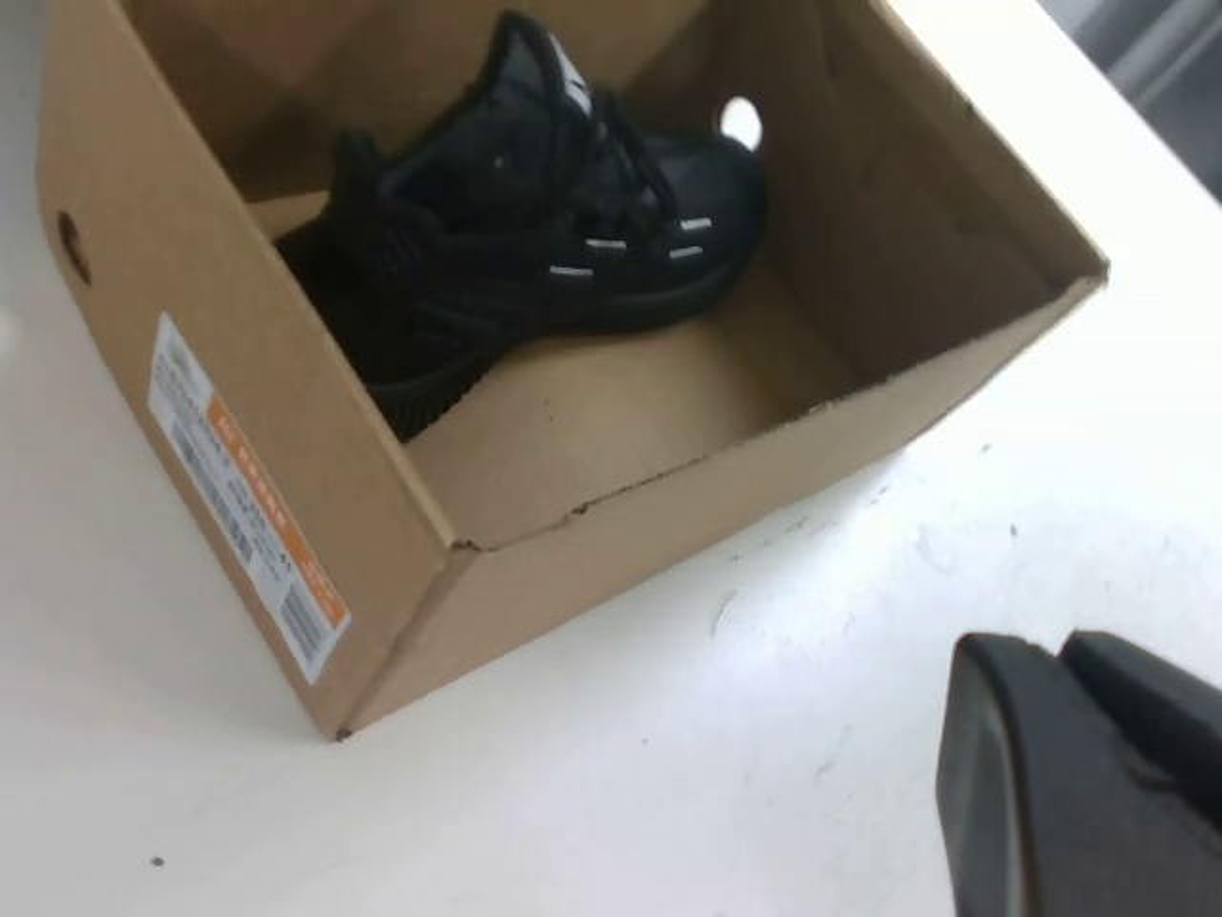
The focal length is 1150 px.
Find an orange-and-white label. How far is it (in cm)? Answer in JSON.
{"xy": [214, 449], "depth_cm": 34.5}
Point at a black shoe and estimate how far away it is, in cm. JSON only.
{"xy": [537, 218], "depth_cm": 40.1}
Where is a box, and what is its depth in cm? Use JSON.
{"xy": [392, 564], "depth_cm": 28.2}
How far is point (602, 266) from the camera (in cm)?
43.1
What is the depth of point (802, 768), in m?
0.425
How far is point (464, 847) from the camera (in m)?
0.362
